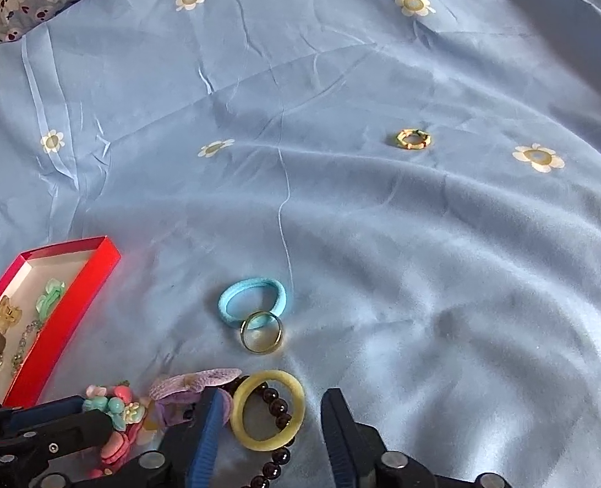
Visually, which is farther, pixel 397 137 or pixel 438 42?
pixel 438 42

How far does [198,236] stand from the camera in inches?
10.13

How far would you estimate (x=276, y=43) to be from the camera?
15.96 inches

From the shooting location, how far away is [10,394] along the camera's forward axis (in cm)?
16.3

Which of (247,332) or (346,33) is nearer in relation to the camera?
(247,332)

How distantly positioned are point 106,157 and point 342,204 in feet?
1.368

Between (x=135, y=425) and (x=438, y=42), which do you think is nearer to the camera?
(x=135, y=425)

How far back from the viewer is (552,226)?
0.502 ft

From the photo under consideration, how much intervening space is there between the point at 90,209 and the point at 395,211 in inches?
15.20

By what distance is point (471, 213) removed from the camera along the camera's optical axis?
0.589 ft

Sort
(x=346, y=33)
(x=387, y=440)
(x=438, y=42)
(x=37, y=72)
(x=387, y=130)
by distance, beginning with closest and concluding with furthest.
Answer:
(x=387, y=440)
(x=387, y=130)
(x=438, y=42)
(x=346, y=33)
(x=37, y=72)

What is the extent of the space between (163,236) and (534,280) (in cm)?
27.5

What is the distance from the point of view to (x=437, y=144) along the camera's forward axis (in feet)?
0.857

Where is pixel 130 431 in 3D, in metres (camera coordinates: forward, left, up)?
(0.147, 0.093, -0.099)

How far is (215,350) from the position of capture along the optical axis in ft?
0.578

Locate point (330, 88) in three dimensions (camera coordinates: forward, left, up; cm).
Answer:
(37.7, -3.9, 18.8)

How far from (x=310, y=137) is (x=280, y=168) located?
0.066 meters

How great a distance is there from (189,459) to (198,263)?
0.593ft

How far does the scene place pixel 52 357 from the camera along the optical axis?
20.8cm

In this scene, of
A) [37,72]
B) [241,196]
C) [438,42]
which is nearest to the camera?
[241,196]

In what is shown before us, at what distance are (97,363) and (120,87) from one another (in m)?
0.447

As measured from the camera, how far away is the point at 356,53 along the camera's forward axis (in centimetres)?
37.7

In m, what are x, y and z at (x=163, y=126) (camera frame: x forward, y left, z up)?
(0.445, 0.191, 0.178)
